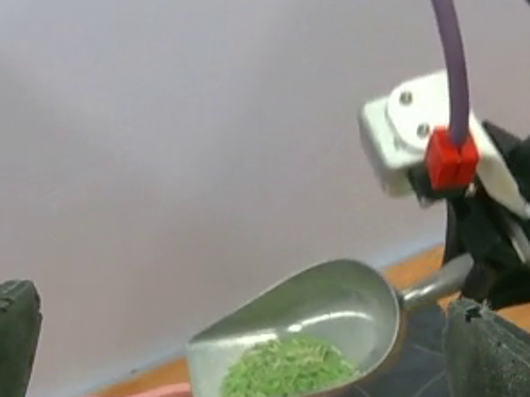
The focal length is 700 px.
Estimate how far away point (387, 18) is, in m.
0.79
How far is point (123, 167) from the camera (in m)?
0.75
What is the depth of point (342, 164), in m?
0.84
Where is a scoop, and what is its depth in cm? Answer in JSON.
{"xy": [344, 302], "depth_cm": 44.5}
